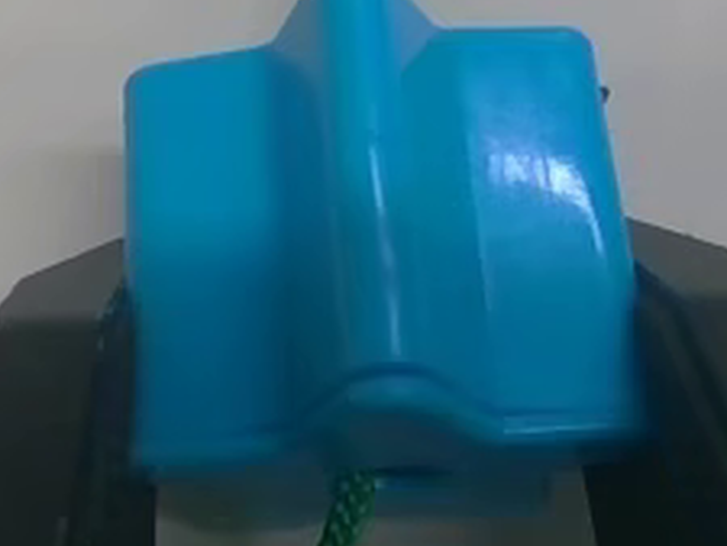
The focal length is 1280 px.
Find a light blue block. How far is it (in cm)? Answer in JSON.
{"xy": [376, 253], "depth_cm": 7.5}
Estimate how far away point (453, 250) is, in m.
0.08
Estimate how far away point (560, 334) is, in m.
0.08
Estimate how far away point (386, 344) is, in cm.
7.2
